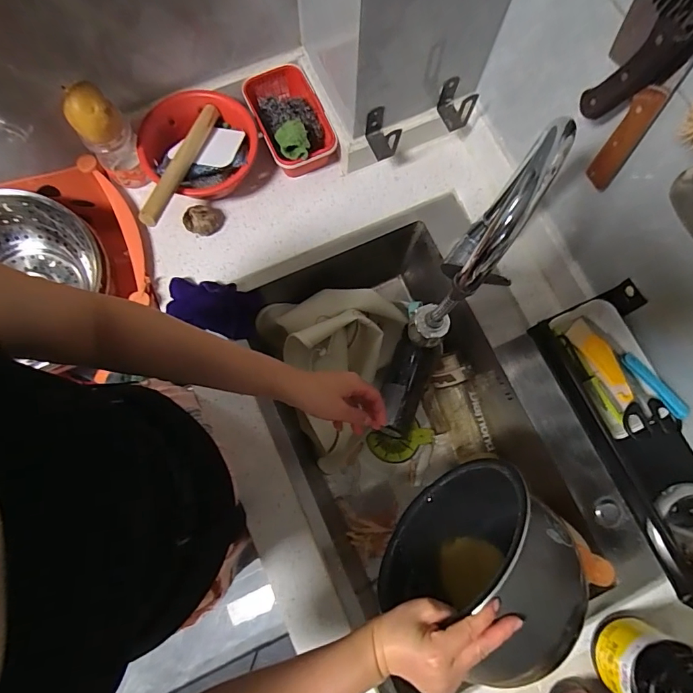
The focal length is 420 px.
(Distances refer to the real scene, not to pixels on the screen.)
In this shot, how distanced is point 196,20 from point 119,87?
0.555 feet

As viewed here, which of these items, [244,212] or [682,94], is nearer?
[682,94]

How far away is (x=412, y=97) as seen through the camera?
2.093 ft

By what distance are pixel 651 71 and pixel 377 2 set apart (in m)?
0.294

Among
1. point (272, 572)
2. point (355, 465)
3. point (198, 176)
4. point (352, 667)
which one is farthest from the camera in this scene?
point (355, 465)

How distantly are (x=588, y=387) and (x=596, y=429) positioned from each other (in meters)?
0.062

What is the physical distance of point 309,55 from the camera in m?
0.683

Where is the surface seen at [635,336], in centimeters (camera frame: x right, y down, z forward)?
(40.2, -1.4, 58.2)

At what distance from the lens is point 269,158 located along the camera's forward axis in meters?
0.720

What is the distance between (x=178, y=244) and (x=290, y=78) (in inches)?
13.05

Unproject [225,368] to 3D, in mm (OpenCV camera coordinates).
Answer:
(-128, 23, 443)

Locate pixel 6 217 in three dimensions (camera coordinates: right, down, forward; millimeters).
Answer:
(-565, -214, 695)

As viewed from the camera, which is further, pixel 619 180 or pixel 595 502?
pixel 595 502

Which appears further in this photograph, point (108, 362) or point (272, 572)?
point (272, 572)

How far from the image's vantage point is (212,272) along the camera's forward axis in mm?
672

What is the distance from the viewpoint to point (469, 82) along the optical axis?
2.096 ft

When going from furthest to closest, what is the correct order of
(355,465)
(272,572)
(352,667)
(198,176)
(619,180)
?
(355,465) > (198,176) > (272,572) > (619,180) > (352,667)

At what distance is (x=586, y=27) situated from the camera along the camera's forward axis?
475mm

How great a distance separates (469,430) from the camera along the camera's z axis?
81.9cm

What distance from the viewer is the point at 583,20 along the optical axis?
1.557 ft

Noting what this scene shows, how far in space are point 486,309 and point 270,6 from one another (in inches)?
23.15

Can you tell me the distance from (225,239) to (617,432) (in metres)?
0.642

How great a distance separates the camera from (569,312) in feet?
1.936
